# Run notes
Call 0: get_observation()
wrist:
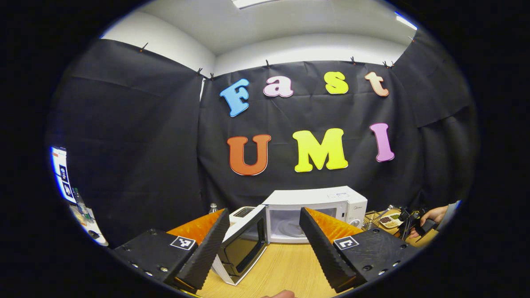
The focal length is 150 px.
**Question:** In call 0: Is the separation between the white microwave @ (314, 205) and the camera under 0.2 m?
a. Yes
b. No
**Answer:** b

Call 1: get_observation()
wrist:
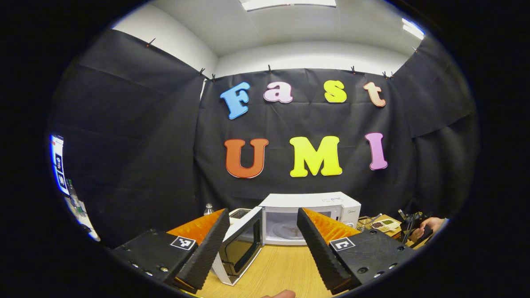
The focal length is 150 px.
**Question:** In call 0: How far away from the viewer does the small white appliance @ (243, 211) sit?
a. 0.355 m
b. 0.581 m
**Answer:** b

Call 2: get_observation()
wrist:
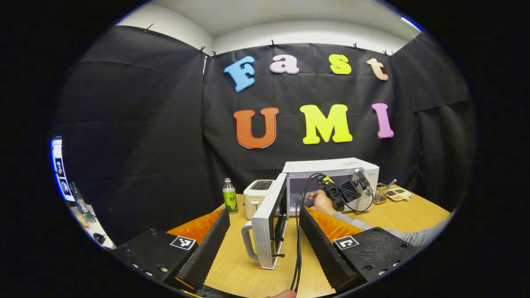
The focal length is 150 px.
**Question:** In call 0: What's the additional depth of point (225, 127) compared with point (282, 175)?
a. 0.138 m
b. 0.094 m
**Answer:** a

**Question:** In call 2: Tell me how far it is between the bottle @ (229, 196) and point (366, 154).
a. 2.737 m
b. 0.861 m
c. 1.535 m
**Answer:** b

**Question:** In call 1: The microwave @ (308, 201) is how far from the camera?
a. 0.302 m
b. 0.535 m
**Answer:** b

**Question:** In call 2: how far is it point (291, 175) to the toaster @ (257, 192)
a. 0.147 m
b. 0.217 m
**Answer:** a

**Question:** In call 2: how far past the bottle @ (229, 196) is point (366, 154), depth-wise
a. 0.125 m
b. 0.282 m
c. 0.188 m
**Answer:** c

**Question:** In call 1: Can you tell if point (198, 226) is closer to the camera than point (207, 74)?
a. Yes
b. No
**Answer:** a

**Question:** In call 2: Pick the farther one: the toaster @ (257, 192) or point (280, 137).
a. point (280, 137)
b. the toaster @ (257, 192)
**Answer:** a

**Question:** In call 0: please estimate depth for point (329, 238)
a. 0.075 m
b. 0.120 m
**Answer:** a

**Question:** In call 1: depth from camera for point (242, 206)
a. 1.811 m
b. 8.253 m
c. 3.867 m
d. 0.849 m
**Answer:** d

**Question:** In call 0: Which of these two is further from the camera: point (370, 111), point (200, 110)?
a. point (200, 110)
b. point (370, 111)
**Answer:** a

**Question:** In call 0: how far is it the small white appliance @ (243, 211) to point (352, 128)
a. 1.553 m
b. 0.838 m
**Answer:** b

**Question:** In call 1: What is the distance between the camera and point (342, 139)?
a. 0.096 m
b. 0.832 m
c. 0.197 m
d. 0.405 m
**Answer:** b

